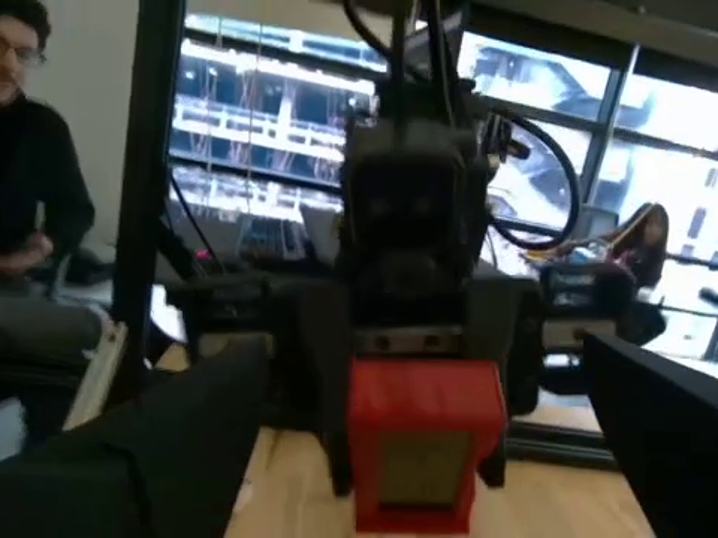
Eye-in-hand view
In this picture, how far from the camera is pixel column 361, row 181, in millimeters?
190
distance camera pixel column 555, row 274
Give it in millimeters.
196
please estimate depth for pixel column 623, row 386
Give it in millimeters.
88
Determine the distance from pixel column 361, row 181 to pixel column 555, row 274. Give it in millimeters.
89
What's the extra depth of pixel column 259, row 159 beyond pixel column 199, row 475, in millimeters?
3199
